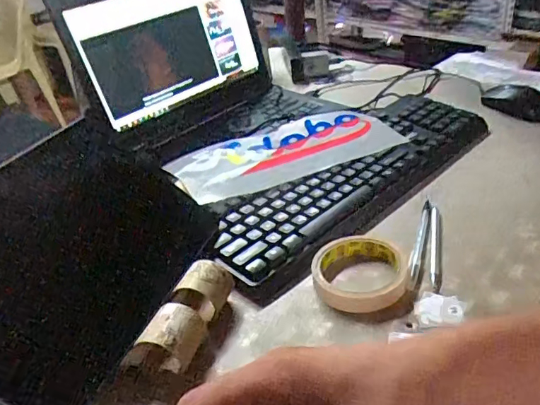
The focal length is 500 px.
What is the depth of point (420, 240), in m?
0.53
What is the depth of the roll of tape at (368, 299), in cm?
49.2
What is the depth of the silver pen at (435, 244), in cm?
52.9
